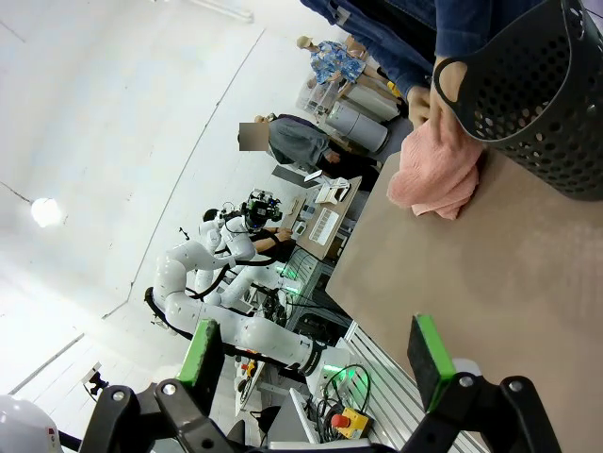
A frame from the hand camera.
Prompt: Measured from the camera, is the point at (300, 51) farther than the point at (278, 436)? Reply YES or NO.
Response: YES.

Prompt: how far away is the point at (339, 282) from the point at (52, 249)
(Unit: m) Answer in a sentence.
Response: Going straight from the point at (52, 249) to the point at (339, 282) covers 4.12 m.

Prompt: Please identify which of the point at (268, 62) and the point at (339, 282) is nearest the camera. Answer in a sentence.
Response: From the camera's viewpoint, the closer of the point at (268, 62) and the point at (339, 282) is the point at (339, 282).

Prompt: I'd like to know the distance between the point at (412, 431) and the point at (379, 109). (Unit: m) Answer in a sentence.
Response: The estimated distance from the point at (379, 109) to the point at (412, 431) is 3.71 m.

Prompt: Along the camera's optical axis, how much farther is the point at (379, 109) than the point at (412, 431), in m? Answer in a sentence.
Response: The distance from the camera to the point at (379, 109) minus the distance to the point at (412, 431) comes out to 3.11 m.

